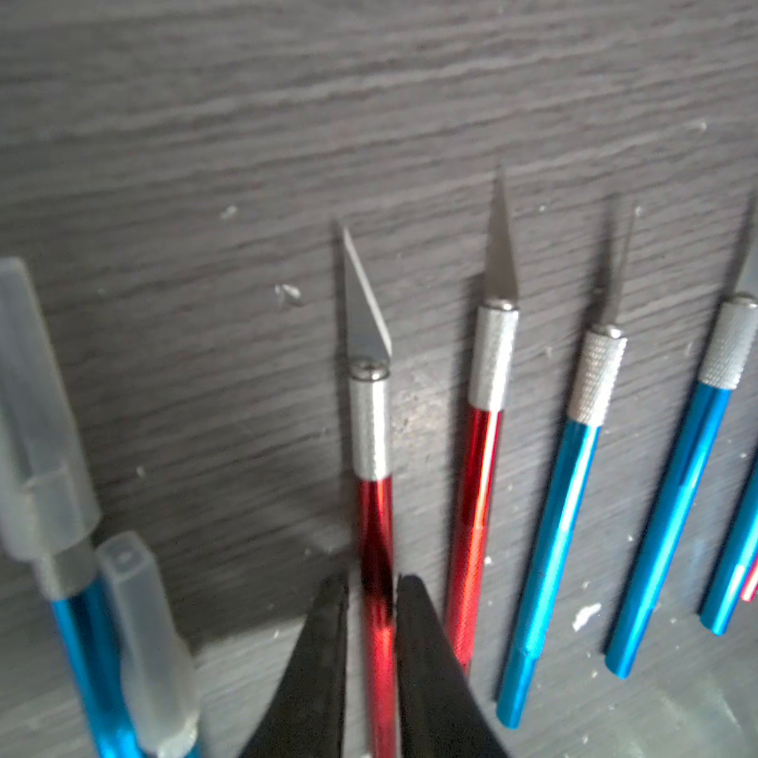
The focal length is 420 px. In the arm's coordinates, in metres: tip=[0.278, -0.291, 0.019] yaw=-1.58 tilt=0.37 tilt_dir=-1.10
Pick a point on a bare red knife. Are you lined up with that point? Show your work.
Bare red knife: at (370, 420)
Spot straight below the gripper: (363, 604)
Error right in the image ≈ 0.001 m
Error up in the image ≈ 0.043 m
Image right, in the arm's axes = (cos(yaw), sin(yaw)) = (cos(-1.58), sin(-1.58)) = (-0.009, -1.000)
Image up, in the arm's axes = (-sin(yaw), cos(yaw)) = (1.000, -0.009)
Move = error right × image right + error up × image up = 0.001 × (-0.009, -1.000) + 0.043 × (1.000, -0.009) = (0.043, -0.001) m
New position = tip + move = (0.278, -0.291) + (0.043, -0.001) = (0.321, -0.292) m
Distance to move = √(0.043² + (-0.001)²) = 0.043 m
Lined up (within 0.02 m)? 0.043 ≥ 0.02, so no
